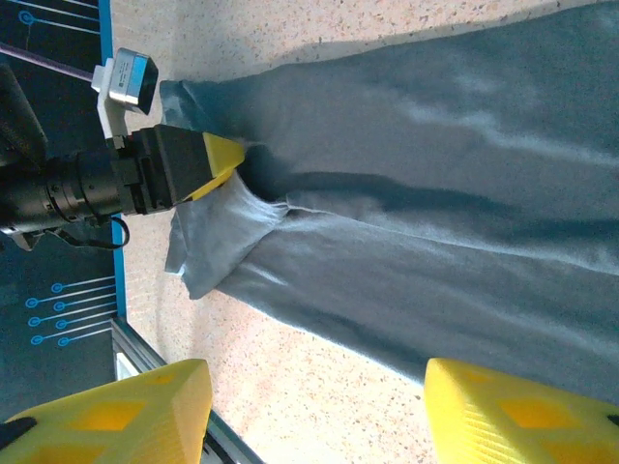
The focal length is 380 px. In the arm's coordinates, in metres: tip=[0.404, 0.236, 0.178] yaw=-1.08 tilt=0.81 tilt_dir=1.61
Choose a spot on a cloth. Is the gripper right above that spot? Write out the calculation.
Cloth: at (418, 210)
Spot straight below the gripper: (516, 266)
Error right in the picture ~ -0.058 m
Error up in the picture ~ 0.029 m
Picture right, in the arm's axes = (cos(yaw), sin(yaw)) = (cos(-1.08), sin(-1.08)) = (0.471, -0.882)
Picture up, in the arm's axes = (-sin(yaw), cos(yaw)) = (0.882, 0.471)
Move = error right * picture right + error up * picture up = -0.058 * (0.471, -0.882) + 0.029 * (0.882, 0.471) = (-0.002, 0.065) m
Target = tip + move = (0.404, 0.236) + (-0.002, 0.065) = (0.402, 0.301) m
Length of the move = sqrt((-0.002)**2 + 0.065**2) = 0.065 m
Lined up (within 0.02 m)? 0.065 >= 0.02, so no
